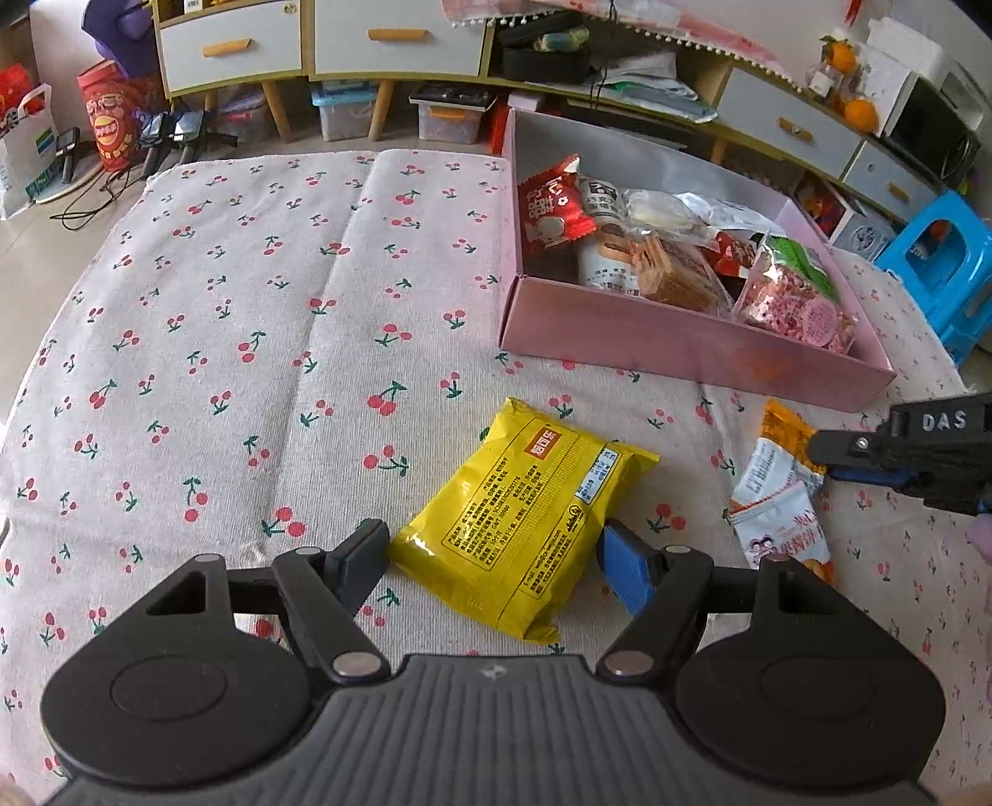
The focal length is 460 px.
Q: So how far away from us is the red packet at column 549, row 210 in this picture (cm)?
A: 22.1 centimetres
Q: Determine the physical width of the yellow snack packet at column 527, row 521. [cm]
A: 5.0 centimetres
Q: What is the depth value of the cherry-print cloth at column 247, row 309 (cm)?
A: 20.1 centimetres
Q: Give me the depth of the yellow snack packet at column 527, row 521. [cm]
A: 13.6 centimetres
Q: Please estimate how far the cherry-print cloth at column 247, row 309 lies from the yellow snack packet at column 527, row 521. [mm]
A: 169 millimetres
